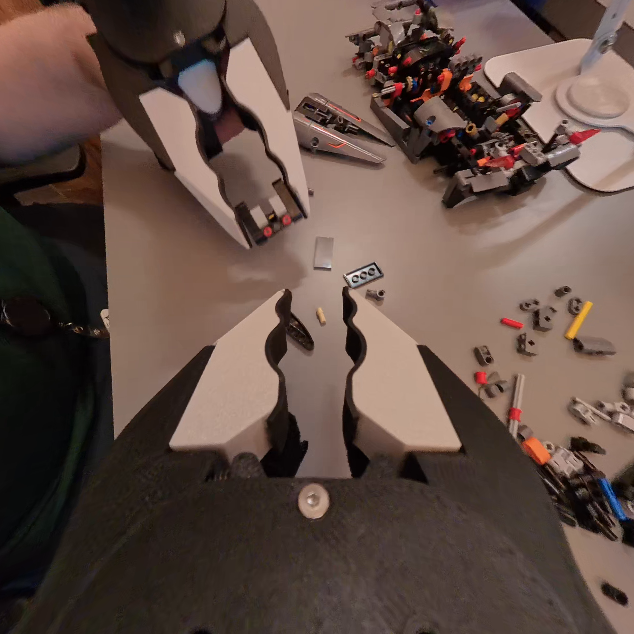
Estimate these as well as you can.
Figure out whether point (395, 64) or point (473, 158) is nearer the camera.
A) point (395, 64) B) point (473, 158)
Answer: B) point (473, 158)
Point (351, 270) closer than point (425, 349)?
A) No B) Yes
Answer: A) No
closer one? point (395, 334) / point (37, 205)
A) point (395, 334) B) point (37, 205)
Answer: A) point (395, 334)
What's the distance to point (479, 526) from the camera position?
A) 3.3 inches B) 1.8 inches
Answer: B) 1.8 inches
